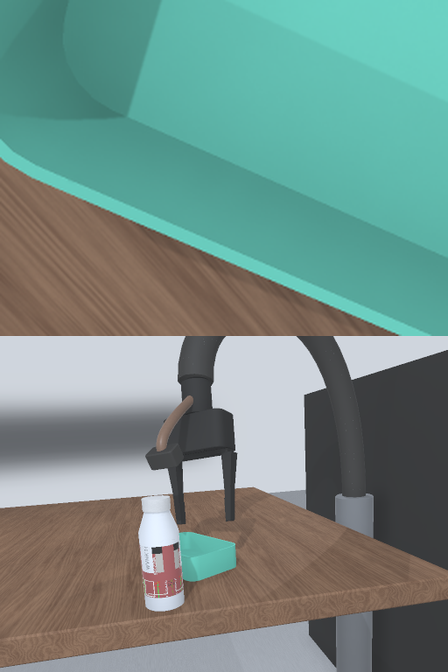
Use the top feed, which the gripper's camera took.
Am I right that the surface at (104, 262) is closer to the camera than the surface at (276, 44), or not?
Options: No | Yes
No

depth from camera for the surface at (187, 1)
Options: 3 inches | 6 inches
6 inches

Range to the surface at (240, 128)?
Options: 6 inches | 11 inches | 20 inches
6 inches

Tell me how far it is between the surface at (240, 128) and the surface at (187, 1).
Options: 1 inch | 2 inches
1 inch

